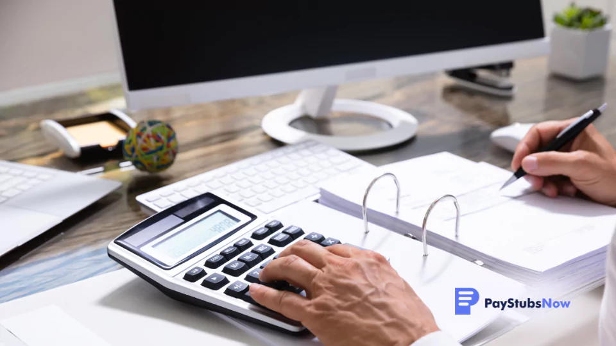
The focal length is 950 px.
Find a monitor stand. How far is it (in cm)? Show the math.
Location: (330, 104)
Edge pixels: (265, 115), (416, 127)
Apparent span = √((416 - 265)² + (127 - 115)²) = 151 px
Actual span ≈ 19.7 cm
Depth = focal length × actual span / apparent span = 950 × 19.7 / 151 = 123.9 cm
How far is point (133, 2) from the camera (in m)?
1.05
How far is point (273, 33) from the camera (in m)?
1.12
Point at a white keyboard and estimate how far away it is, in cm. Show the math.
Location: (262, 177)
Edge pixels: (138, 200), (373, 166)
Apparent span = √((373 - 138)² + (200 - 166)²) = 237 px
Actual span ≈ 25.7 cm
Depth = focal length × actual span / apparent span = 950 × 25.7 / 237 = 103.0 cm
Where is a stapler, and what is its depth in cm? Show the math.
Location: (486, 79)
Edge pixels: (445, 73), (513, 83)
Apparent span = √((513 - 445)² + (83 - 73)²) = 69 px
Actual span ≈ 10.1 cm
Depth = focal length × actual span / apparent span = 950 × 10.1 / 69 = 139.1 cm
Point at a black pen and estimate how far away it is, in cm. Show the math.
Location: (563, 138)
Edge pixels: (500, 188), (607, 104)
Apparent span = √((607 - 500)² + (188 - 104)²) = 136 px
Actual span ≈ 14.3 cm
Depth = focal length × actual span / apparent span = 950 × 14.3 / 136 = 99.9 cm
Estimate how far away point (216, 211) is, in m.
0.90
